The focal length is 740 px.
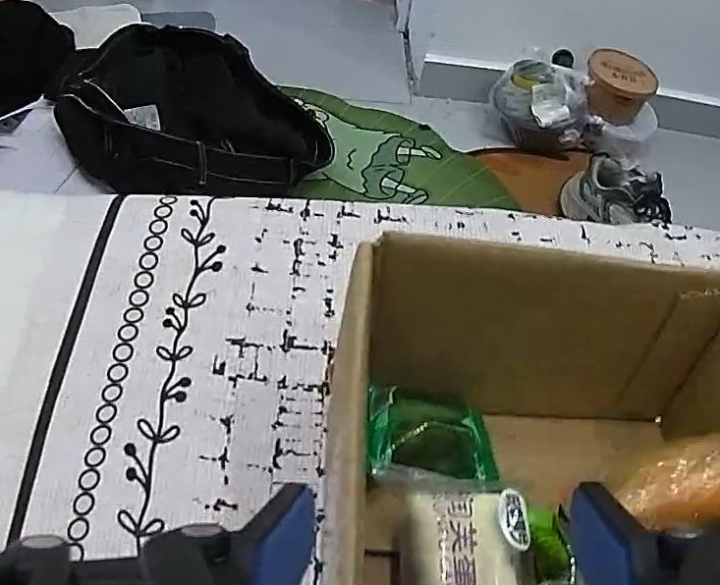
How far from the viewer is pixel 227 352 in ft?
1.103

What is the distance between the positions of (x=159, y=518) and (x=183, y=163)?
2.180 ft

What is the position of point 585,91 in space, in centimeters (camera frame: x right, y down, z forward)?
(39.9, -36.6, 123.8)

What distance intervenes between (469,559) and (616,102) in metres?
1.146

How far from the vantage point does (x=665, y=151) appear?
53.45 inches

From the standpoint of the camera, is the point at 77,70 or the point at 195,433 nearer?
the point at 195,433

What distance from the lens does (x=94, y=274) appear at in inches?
14.17

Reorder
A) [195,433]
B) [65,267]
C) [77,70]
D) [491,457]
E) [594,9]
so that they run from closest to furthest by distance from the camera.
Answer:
1. [491,457]
2. [195,433]
3. [65,267]
4. [77,70]
5. [594,9]

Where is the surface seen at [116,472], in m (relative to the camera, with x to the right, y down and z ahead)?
(-0.103, 0.073, 0.287)

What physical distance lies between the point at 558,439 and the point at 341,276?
0.447 feet

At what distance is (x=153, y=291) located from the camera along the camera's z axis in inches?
14.08

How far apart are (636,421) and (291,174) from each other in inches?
30.85

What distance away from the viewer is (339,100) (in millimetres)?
1320

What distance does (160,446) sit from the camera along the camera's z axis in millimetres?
298

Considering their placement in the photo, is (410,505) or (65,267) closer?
(410,505)

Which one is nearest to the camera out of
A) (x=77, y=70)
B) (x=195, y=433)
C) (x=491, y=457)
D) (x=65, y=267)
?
(x=491, y=457)

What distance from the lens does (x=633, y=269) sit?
10.24 inches

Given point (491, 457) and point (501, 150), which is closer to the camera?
point (491, 457)

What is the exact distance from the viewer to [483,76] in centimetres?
133.6

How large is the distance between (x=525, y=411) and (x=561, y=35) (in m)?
1.174

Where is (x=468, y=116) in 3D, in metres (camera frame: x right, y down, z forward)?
(0.197, -0.331, 1.330)

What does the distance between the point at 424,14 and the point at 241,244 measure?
1091 millimetres

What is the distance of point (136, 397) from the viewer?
0.315m
